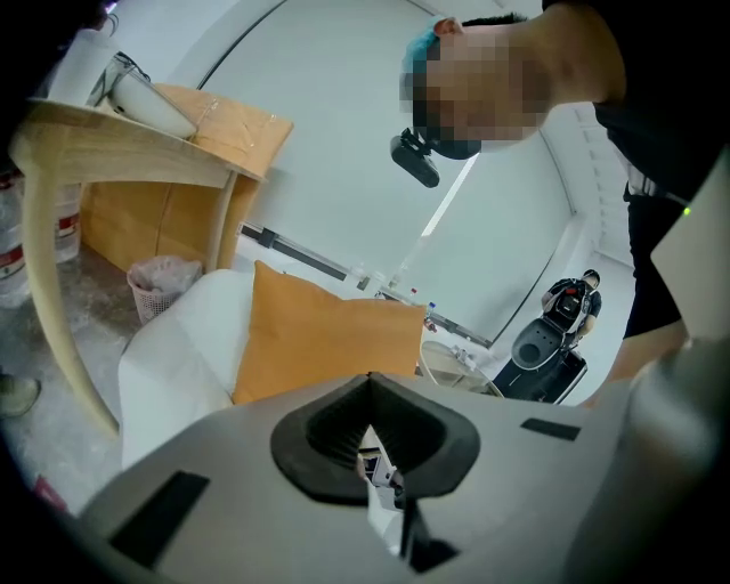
I wonder if the spot at (295, 256) is further away from the camera than the spot at (502, 284). Answer yes or no.
Answer:
No.
How far off is the spot at (213, 281) from whoever took this picture, in cm? Just the number.
Answer:
34.9
Which has more distance from the camera: the spot at (227, 208) or the spot at (487, 209)?
Answer:
spot at (487, 209)
is the spot at (464, 208) nearer to camera compared to the spot at (240, 196)
Answer yes or no.
Answer:
No.
